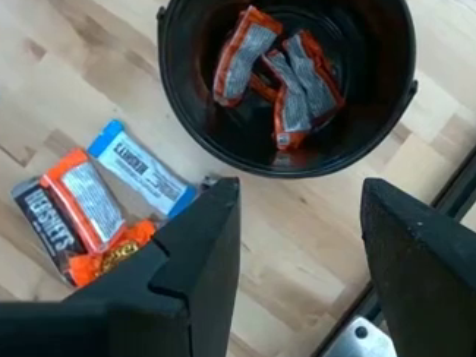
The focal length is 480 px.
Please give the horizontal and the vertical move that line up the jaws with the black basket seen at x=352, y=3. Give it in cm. right by 4.7, up by 1.7
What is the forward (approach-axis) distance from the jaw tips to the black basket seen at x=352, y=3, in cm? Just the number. 25.3
